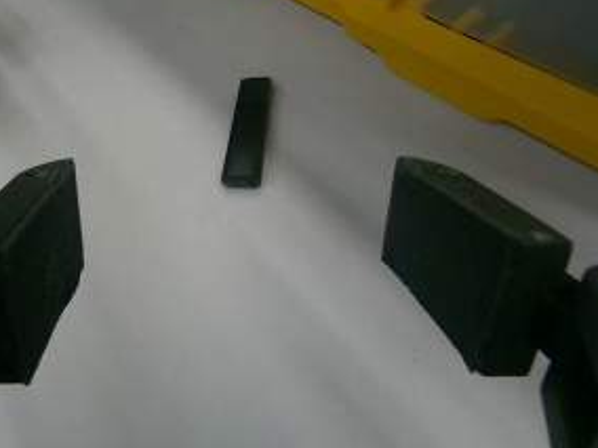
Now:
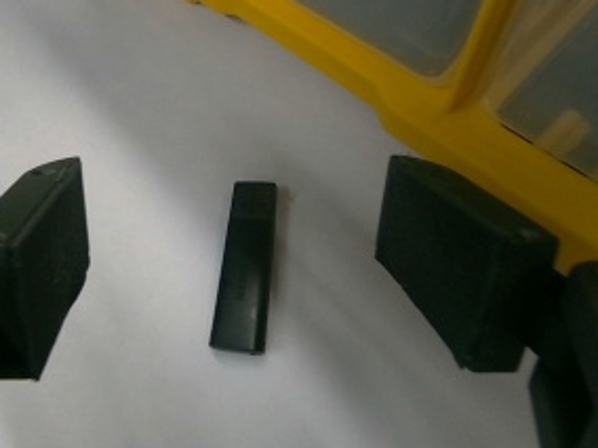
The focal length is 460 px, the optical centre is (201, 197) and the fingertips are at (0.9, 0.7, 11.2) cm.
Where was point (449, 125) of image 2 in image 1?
[389, 19]
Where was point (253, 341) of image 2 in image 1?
[252, 172]
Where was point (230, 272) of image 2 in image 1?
[236, 134]
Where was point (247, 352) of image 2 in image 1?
[247, 182]
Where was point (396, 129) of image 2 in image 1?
[356, 31]
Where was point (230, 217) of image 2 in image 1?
[237, 103]
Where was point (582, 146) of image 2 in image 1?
[478, 23]
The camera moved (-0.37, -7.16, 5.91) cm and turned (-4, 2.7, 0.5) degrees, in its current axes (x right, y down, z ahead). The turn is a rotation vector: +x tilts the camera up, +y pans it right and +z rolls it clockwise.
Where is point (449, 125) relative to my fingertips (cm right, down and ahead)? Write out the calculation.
In image 1: (389, 19)
Lens distortion: small
With the camera's turn undone = (389, 19) rotated by (4, -2.7, -0.5) degrees = (368, -17)
Shift in y = -17 - 125 = -142 px
Pixels from centre = -17 - 197 = -214 px
Depth = (focal length × move down - pixels from centre × move ahead) / shift = (460 × (-7.16) - (-214) × 5.91) / (-142) = (-3293.6 - (-1264.74)) / (-142) = -2028.86 / (-142) = 14.3 cm
Right of the camera = (x - centre x) × depth / focal length = (449 - 201) × 14.3 / 460 = 7.7 cm
Down from the camera = (y - centre y) × depth / focal length = (125 - 197) × 14.3 / 460 = -2.2 cm
From the fingertips = (right, down, depth) - fingertips = (7.7, -2.2, 14.3) - (0.9, 0.7, 11.2) = (6.8, -2.9, 3.1) cm
Between the fingers? no
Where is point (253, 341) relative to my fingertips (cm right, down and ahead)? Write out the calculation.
In image 1: (252, 172)
Lens distortion: small
With the camera's turn undone = (252, 172) rotated by (4, -2.7, -0.5) degrees = (230, 139)
Shift in y = 139 - 341 = -202 px
Pixels from centre = 139 - 197 = -58 px
Depth = (focal length × move down - pixels from centre × move ahead) / shift = (460 × (-7.16) - (-58) × 5.91) / (-202) = (-3293.6 - (-342.78)) / (-202) = -2950.82 / (-202) = 14.6 cm
Right of the camera = (x - centre x) × depth / focal length = (253 - 201) × 14.6 / 460 = 1.7 cm
Down from the camera = (y - centre y) × depth / focal length = (341 - 197) × 14.6 / 460 = 4.6 cm
From the fingertips = (right, down, depth) - fingertips = (1.7, 4.6, 14.6) - (0.9, 0.7, 11.2) = (0.8, 3.9, 3.4) cm
Between the fingers? no
